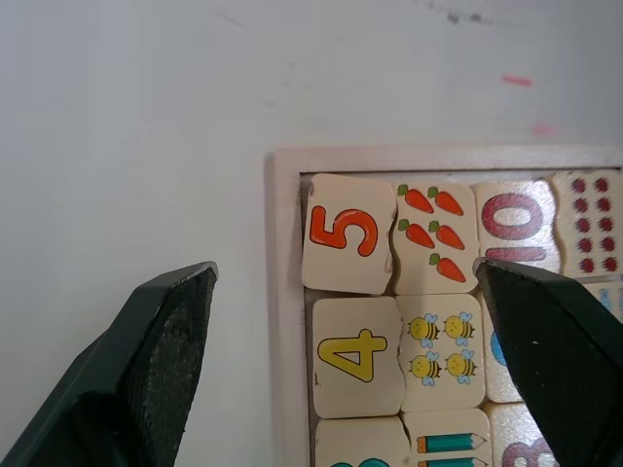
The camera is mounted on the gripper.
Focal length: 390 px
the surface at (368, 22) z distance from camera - 5in
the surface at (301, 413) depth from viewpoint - 5in
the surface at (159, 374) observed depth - 3in
